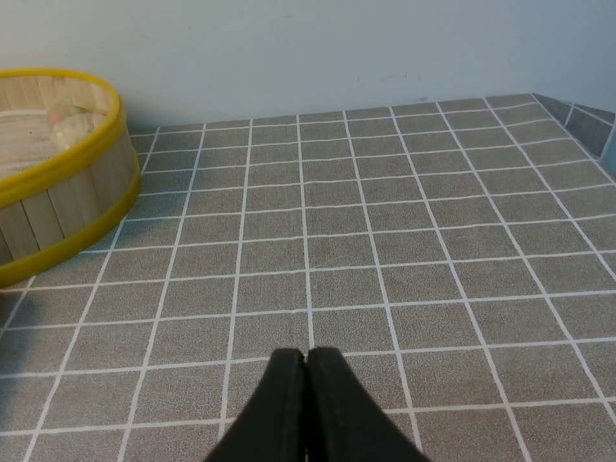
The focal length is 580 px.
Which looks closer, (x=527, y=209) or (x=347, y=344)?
(x=347, y=344)

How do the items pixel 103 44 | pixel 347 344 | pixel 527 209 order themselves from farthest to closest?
pixel 103 44 > pixel 527 209 > pixel 347 344

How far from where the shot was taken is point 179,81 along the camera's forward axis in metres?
0.53

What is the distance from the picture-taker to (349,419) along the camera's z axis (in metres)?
0.08

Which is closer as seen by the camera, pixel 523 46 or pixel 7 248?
pixel 7 248

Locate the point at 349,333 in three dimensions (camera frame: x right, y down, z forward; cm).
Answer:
(2.2, 5.5, 31.1)

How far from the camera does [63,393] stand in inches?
11.32

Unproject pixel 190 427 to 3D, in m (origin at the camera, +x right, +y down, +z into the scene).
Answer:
(-0.054, 0.091, 0.267)

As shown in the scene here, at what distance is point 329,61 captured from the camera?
528 mm

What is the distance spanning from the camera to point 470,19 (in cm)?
51.2

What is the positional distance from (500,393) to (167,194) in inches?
10.90

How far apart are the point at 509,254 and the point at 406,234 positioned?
0.205 feet

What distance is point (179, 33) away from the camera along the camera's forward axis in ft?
1.66

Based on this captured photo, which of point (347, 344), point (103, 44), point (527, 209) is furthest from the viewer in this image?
point (103, 44)

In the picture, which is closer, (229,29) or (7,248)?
(7,248)

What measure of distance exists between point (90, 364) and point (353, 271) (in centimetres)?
15.9

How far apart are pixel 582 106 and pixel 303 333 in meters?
0.39

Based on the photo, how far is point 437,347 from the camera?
0.30 m

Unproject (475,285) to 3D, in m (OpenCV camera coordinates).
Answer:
(0.095, 0.031, 0.337)

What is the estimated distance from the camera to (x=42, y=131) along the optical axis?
19.29 inches

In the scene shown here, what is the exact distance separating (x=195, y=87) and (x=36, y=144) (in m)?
0.15

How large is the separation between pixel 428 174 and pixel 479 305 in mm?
143

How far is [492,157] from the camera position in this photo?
45.6 cm
